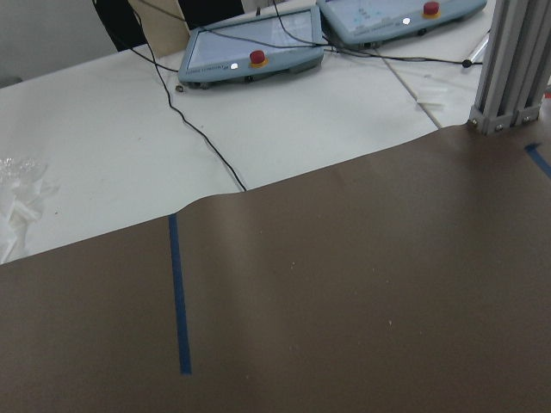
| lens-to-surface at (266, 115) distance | 72.2 cm. |
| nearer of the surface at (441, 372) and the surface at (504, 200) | The surface at (441, 372). |
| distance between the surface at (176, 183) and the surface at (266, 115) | 20.3 cm. |
